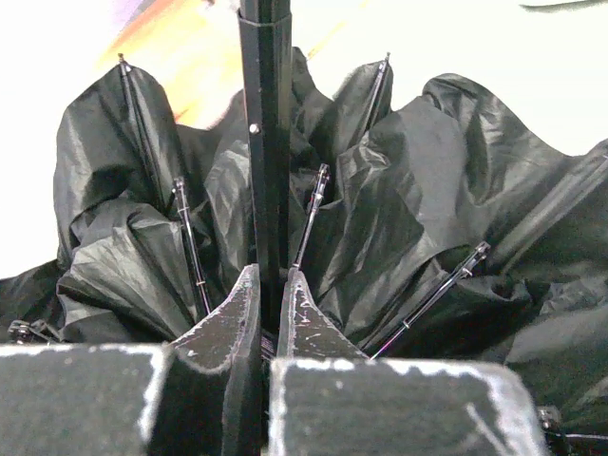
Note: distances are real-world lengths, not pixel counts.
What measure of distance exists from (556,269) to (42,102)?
0.576m

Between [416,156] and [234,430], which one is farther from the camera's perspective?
[416,156]

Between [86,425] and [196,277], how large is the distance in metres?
0.222

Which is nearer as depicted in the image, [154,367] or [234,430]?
[154,367]

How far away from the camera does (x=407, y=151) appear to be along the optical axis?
0.263m

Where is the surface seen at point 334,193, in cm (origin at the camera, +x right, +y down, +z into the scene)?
(1.9, -2.2, 26.1)

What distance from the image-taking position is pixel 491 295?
0.218 m

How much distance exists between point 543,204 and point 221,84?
363 mm

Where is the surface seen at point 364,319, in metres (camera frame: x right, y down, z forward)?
(0.034, 0.052, 0.232)

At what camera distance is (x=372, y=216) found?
24.9cm

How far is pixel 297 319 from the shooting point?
94 millimetres

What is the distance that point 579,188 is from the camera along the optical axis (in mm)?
235

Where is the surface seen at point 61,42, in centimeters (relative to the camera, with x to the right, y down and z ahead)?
(-29.7, -22.7, 49.2)

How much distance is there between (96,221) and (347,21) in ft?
1.221

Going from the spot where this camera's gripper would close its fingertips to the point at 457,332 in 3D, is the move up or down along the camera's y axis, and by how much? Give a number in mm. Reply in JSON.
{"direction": "down", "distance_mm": 39}

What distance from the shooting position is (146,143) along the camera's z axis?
271mm

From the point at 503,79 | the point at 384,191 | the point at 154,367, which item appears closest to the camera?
the point at 154,367

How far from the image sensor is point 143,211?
254 mm

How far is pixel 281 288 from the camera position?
12.3cm

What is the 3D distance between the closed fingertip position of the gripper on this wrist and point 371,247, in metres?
0.110

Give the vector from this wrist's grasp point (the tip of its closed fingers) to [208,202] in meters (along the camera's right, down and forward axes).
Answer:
(-0.052, -0.034, 0.111)

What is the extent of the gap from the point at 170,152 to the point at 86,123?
0.188 ft

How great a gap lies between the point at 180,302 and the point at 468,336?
168 millimetres

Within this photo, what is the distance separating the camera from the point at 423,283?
0.747ft

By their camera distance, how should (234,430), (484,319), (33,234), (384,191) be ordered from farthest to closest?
(33,234) → (384,191) → (484,319) → (234,430)

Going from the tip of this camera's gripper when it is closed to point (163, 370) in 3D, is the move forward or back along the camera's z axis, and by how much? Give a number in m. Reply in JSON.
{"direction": "back", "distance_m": 0.116}

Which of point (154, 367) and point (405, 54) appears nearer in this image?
point (154, 367)
